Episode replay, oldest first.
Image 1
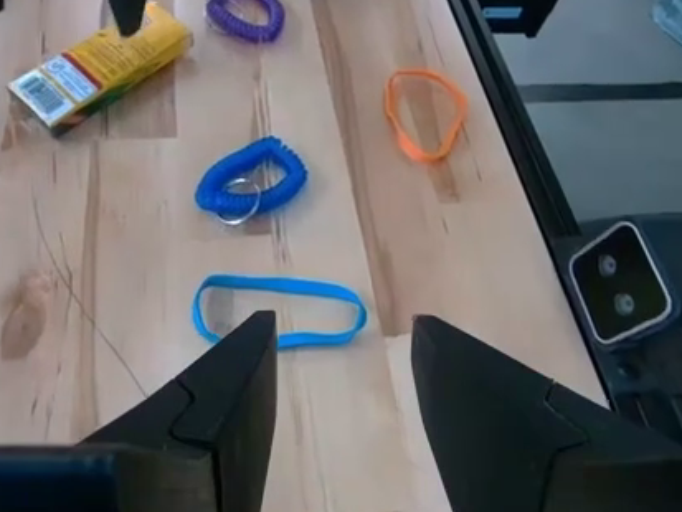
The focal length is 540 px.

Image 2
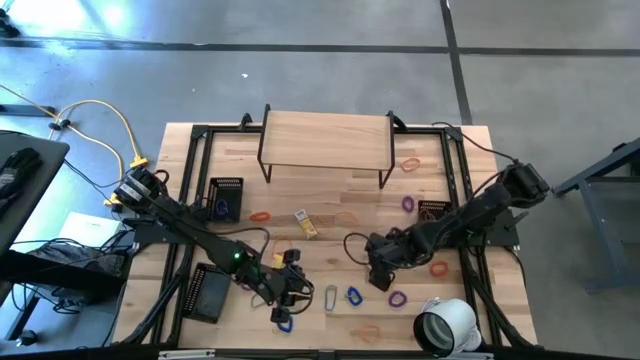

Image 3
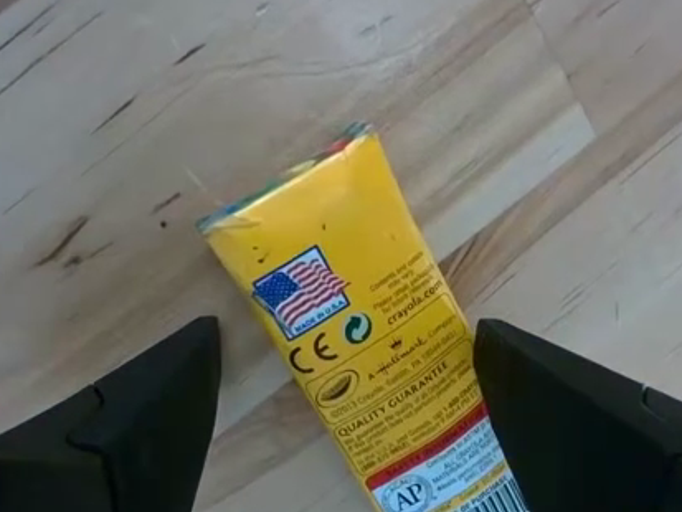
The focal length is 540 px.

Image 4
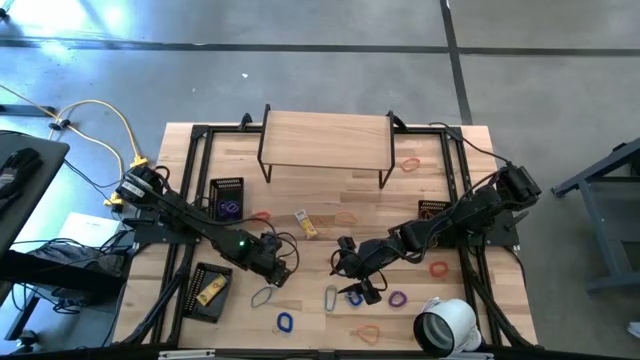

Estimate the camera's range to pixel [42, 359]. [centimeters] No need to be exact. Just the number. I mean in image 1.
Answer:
21
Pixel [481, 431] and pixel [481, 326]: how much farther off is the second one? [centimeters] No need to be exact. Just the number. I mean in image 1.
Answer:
18
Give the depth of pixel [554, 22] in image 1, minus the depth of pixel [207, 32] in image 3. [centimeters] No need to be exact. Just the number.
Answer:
177
